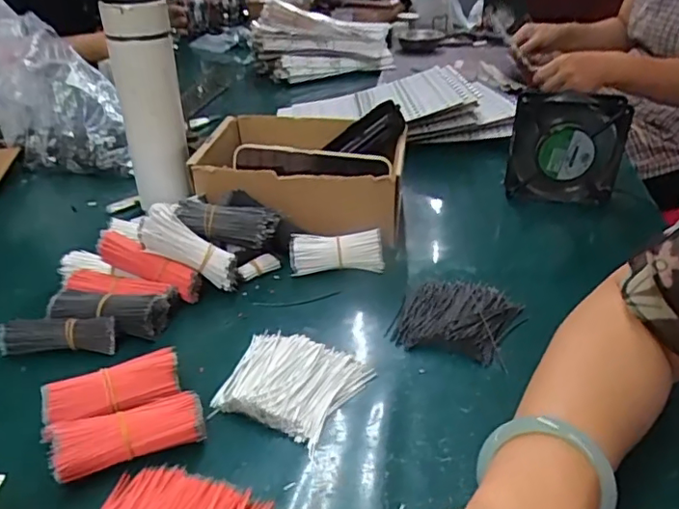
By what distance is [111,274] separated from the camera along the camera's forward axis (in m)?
0.508

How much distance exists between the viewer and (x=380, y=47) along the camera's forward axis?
1303 millimetres

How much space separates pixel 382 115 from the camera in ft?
2.180

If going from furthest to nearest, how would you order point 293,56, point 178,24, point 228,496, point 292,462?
point 178,24 > point 293,56 > point 292,462 > point 228,496

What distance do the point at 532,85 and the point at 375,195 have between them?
617 mm

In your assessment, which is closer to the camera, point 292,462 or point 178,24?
point 292,462

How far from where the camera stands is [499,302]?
0.497 meters

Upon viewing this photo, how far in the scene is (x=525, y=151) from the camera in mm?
671

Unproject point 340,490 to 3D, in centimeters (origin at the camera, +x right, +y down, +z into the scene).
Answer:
(0.1, 14.4, 33.7)

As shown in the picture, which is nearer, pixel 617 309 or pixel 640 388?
pixel 640 388

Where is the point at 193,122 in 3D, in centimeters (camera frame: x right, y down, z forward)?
(-23.7, -21.2, 92.6)

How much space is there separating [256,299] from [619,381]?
310mm

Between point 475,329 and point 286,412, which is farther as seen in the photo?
point 475,329

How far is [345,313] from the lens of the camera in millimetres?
499

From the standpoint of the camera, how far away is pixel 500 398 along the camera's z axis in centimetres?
40.0

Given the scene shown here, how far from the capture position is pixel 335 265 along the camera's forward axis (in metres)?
0.552

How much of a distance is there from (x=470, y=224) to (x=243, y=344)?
1.144 ft

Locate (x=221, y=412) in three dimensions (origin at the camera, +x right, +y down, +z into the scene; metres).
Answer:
(-0.084, 0.113, 0.397)

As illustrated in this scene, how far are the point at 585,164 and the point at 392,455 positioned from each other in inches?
17.89

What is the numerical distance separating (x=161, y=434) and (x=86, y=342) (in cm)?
14.0

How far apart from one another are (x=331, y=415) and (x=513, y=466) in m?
0.144

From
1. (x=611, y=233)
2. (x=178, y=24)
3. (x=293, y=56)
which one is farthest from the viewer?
(x=178, y=24)

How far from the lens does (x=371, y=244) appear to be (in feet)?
1.800
